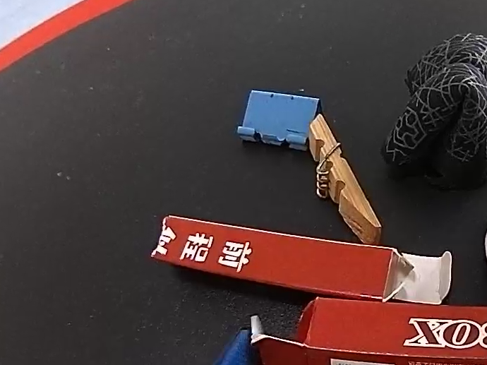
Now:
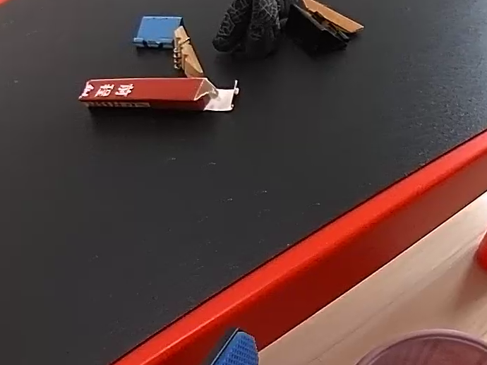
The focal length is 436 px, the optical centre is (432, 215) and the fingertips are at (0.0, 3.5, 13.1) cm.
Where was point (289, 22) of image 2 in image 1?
out of view
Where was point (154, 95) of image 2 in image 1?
[295, 280]
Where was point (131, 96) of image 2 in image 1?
[250, 273]
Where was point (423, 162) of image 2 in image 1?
out of view
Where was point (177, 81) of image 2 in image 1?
[340, 250]
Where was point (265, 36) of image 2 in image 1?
[479, 157]
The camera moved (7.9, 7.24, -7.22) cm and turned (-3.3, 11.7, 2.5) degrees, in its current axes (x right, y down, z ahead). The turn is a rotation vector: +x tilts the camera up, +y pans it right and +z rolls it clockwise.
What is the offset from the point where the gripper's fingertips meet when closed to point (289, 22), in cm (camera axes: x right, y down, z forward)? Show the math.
Same point in image 1: out of view, so can't triangulate
Depth: about 23.9 cm
Right of the camera: about -8.8 cm
Down from the camera: about -11.9 cm
Offset = (right, down, depth) - fingertips = (-8.8, -11.9, 23.9) - (0.0, 3.5, 13.1) = (-8.8, -15.4, 10.8) cm
Between the fingers? no
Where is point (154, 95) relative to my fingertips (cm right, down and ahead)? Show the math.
Same point in image 1: (295, 280)
Lens distortion: too large to triangulate
Depth: about 17.8 cm
Right of the camera: about -13.8 cm
Down from the camera: about -5.9 cm
Offset = (right, down, depth) - fingertips = (-13.8, -5.9, 17.8) - (0.0, 3.5, 13.1) = (-13.8, -9.4, 4.7) cm
Between the fingers? no
